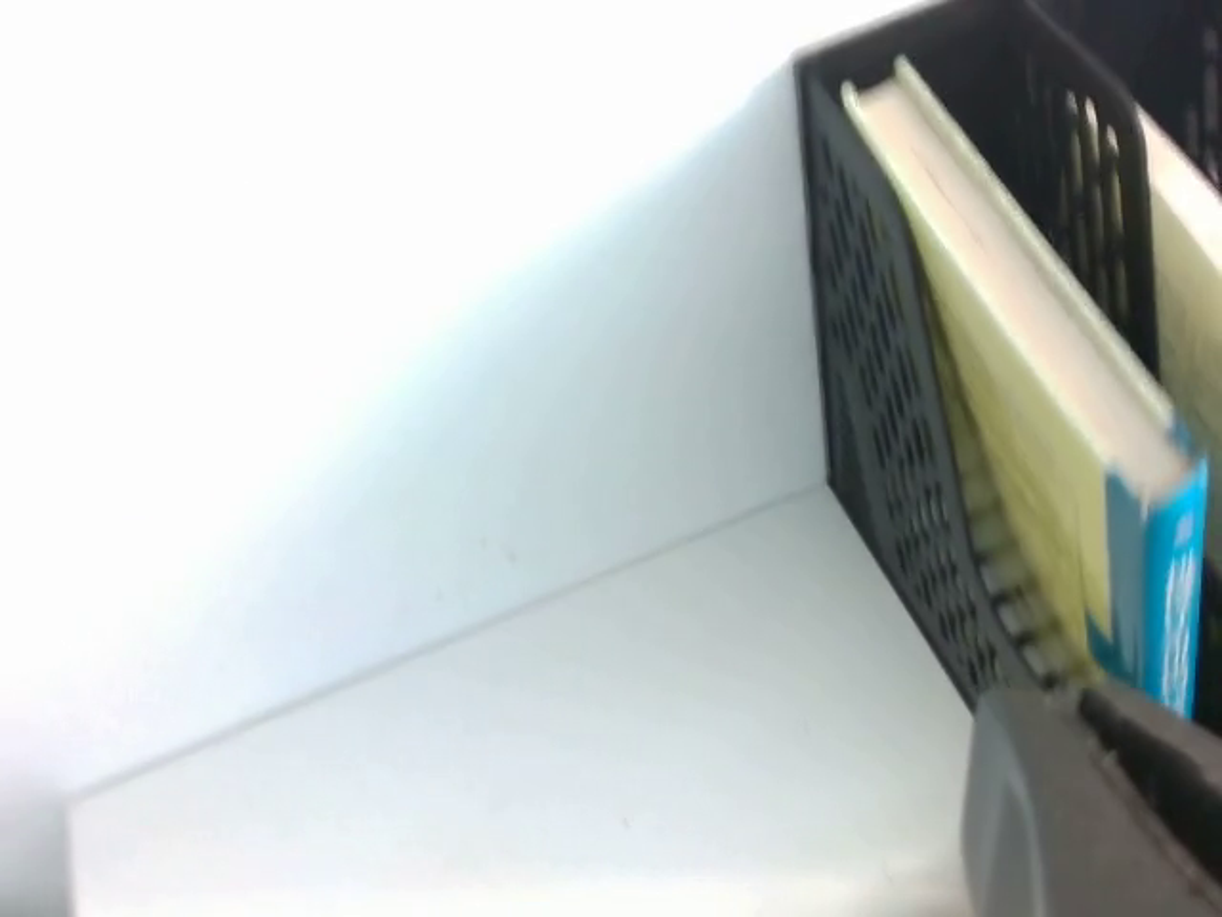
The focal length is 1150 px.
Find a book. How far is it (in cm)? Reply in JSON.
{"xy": [1100, 476], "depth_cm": 32.3}
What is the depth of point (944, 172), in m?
0.376
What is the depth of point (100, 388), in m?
0.453
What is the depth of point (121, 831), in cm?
62.8
